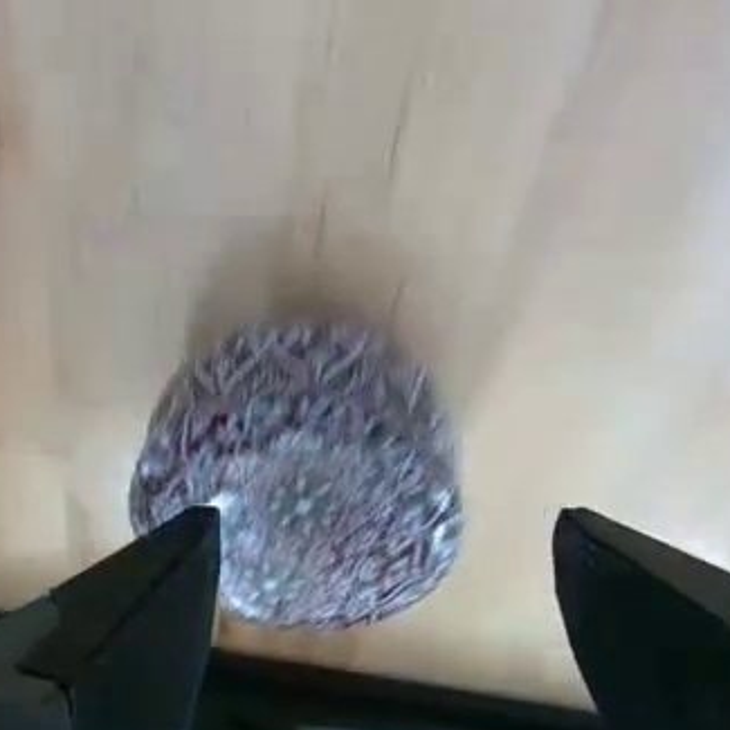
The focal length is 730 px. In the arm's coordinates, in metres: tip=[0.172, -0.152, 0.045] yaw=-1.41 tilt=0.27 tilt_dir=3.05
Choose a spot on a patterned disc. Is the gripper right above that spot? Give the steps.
Patterned disc: pixel (299, 430)
Going straight down, the gripper lands at: (365, 432)
Error right in the image ≈ -0.012 m
Error up in the image ≈ 0.001 m
Image right, in the arm's axes = (cos(yaw), sin(yaw)) = (cos(-1.41), sin(-1.41)) = (0.160, -0.987)
Image up, in the arm's axes = (-sin(yaw), cos(yaw)) = (0.987, 0.160)
Move = error right × image right + error up × image up = -0.012 × (0.160, -0.987) + 0.001 × (0.987, 0.160) = (-0.001, 0.012) m
New position = tip + move = (0.172, -0.152) + (-0.001, 0.012) = (0.171, -0.140) m
Length of the move = √((-0.001)² + 0.012²) = 0.012 m
Lined up (within 0.02 m)? 0.012 < 0.02, so yes
